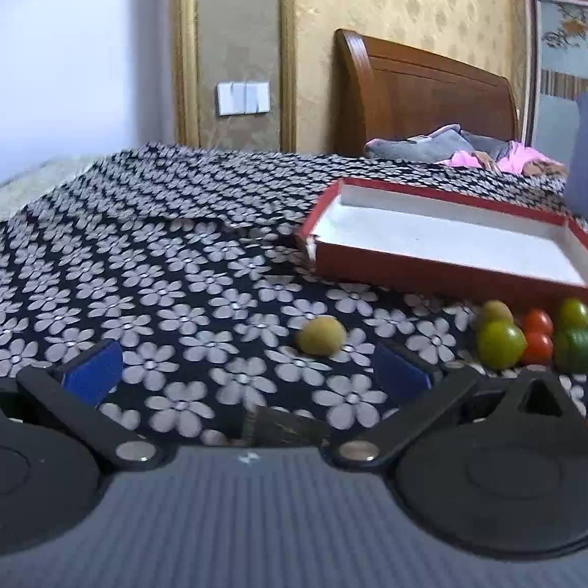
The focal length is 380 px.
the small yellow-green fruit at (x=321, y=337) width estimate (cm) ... 3.1
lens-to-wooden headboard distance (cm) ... 134.4
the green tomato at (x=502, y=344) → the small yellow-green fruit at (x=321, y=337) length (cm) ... 12.1
